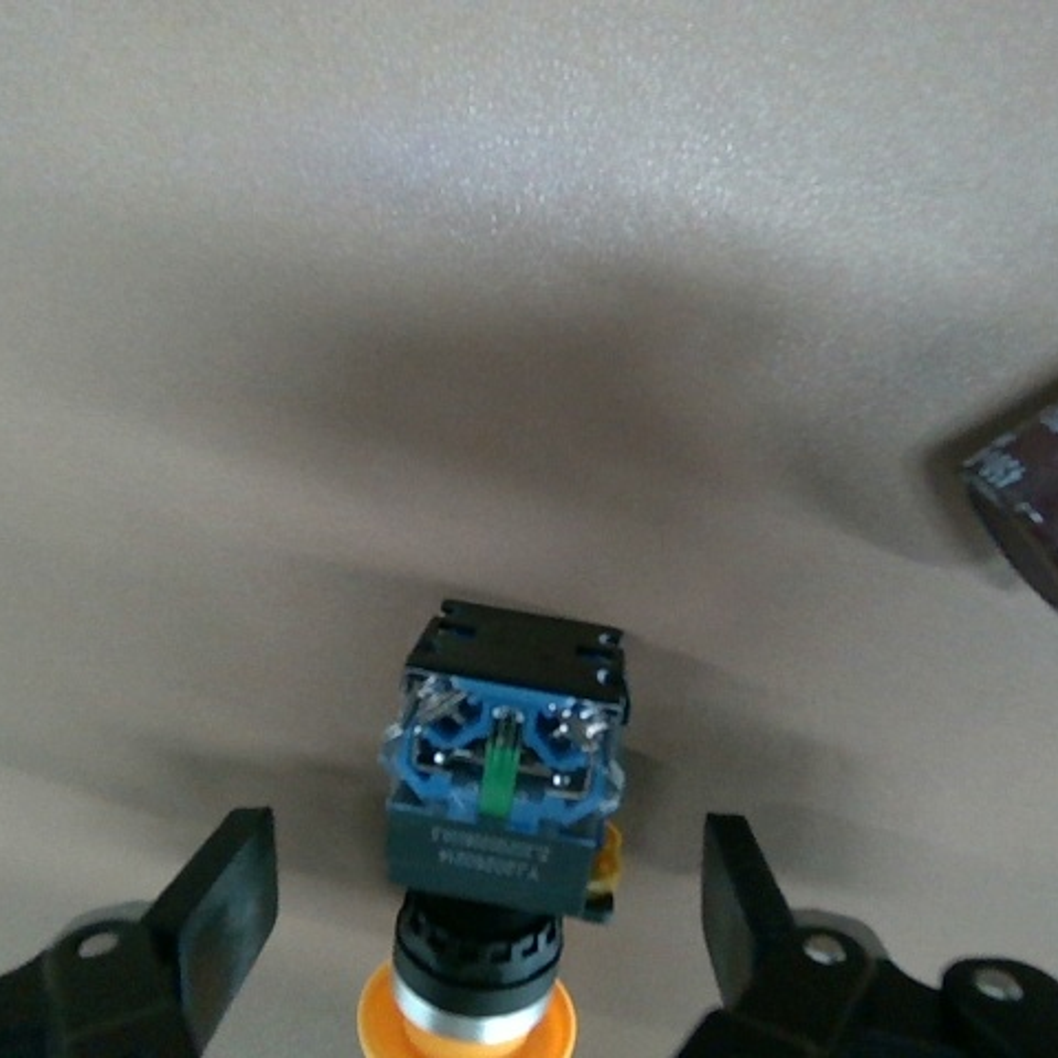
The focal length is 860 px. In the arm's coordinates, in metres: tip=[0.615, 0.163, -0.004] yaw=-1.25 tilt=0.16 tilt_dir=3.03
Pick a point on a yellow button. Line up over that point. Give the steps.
Yellow button: pixel (499, 821)
Going straight down, the gripper lands at: (496, 842)
Error right in the picture: about 0.005 m
Error up in the picture: about 0.025 m
Picture right, in the arm's axes = (cos(yaw), sin(yaw)) = (cos(-1.25), sin(-1.25)) = (0.315, -0.949)
Picture up, in the arm's axes = (-sin(yaw), cos(yaw)) = (0.949, 0.315)
Move = error right * picture right + error up * picture up = 0.005 * (0.315, -0.949) + 0.025 * (0.949, 0.315) = (0.025, 0.003) m
Goal = tip + move = (0.615, 0.163) + (0.025, 0.003) = (0.640, 0.166) m
Length of the move = sqrt(0.025^2 + 0.003^2) = 0.025 m
Lined up before moving (within 0.02 m)? 0.025 >= 0.02, so no
